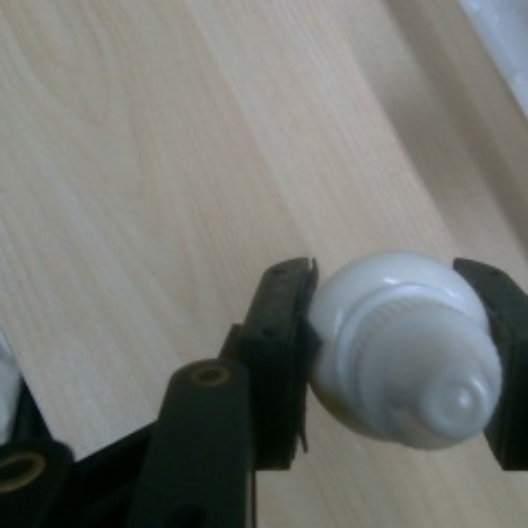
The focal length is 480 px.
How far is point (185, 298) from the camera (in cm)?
17.2
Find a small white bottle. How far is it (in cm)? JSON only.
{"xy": [405, 372], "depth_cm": 6.7}
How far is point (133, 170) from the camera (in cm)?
17.4
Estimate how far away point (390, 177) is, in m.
0.179
